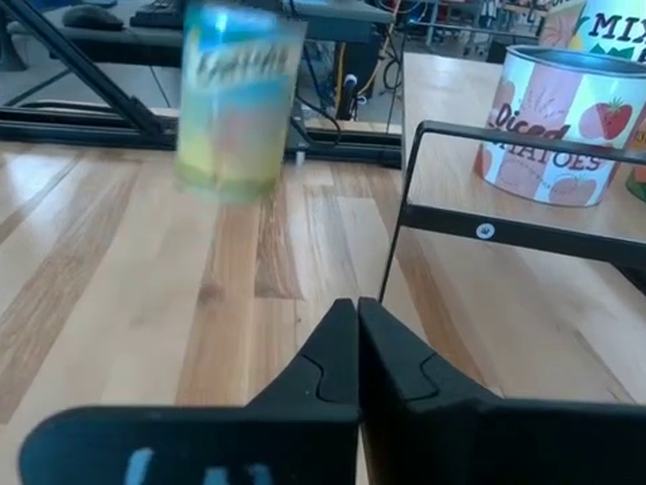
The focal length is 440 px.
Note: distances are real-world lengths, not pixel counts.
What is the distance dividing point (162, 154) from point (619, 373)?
53.4 cm

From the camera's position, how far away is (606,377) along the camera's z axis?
31.8 cm

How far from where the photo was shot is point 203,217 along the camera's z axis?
44.1cm

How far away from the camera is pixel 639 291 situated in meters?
0.414

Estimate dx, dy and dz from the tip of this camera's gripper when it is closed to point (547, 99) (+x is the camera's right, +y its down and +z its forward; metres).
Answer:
(0.088, -0.079, 0.074)

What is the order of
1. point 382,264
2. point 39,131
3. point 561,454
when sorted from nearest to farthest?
point 561,454, point 382,264, point 39,131

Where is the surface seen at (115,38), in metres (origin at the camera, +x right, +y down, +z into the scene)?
(-0.430, -0.421, 0.871)

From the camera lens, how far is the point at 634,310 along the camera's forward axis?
389 millimetres

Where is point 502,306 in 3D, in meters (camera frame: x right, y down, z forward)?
(0.153, 0.055, 0.374)

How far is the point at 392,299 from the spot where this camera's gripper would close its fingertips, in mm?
263

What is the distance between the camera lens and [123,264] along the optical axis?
0.362 metres

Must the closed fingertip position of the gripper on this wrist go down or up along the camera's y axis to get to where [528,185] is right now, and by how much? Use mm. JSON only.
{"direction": "up", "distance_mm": 45}

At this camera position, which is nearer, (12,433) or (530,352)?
(12,433)

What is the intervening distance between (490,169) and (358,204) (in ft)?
0.955

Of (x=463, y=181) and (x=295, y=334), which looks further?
(x=295, y=334)

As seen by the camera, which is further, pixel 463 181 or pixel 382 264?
pixel 382 264

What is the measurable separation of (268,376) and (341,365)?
0.229m

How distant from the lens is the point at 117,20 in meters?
0.891

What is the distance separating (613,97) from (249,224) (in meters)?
0.327

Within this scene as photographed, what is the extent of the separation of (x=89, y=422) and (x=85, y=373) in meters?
0.278

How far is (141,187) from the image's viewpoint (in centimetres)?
47.8

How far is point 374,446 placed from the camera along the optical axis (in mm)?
79

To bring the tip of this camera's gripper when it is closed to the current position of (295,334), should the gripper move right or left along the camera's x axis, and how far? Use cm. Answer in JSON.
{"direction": "left", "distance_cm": 2.7}

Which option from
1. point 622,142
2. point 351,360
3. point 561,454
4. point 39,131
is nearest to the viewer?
point 561,454

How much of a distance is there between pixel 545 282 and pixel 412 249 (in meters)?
0.126

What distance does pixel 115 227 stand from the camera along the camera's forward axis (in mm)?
408

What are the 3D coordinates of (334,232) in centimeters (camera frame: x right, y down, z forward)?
(1.1, -1.0, 44.4)
